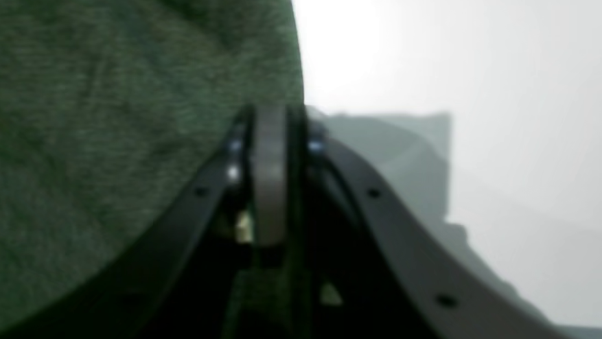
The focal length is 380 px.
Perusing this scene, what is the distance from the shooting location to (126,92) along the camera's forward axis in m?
0.118

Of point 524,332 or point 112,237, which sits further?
point 112,237

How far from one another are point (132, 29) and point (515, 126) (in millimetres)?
119

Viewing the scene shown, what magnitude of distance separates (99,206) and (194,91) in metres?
0.053

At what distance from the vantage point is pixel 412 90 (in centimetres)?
11.2

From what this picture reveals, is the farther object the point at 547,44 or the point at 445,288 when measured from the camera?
the point at 547,44

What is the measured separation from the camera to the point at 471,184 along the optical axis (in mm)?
116

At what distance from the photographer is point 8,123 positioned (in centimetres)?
12.5

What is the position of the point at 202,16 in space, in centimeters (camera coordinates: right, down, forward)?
(-2.9, -4.5, 11.0)

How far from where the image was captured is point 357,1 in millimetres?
108

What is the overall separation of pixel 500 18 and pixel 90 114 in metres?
0.127

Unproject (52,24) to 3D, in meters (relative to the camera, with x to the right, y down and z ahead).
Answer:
(-0.081, -0.047, 0.118)

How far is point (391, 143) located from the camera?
116 mm

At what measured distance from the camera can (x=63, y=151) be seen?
0.123 metres

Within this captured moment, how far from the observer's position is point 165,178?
121mm

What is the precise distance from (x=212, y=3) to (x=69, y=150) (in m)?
0.068

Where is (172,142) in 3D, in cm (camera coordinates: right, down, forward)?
(-4.1, -0.9, 11.9)

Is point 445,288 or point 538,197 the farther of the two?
point 538,197

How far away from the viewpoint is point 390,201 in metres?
0.080

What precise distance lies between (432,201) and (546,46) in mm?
53

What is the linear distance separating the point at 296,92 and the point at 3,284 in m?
0.133
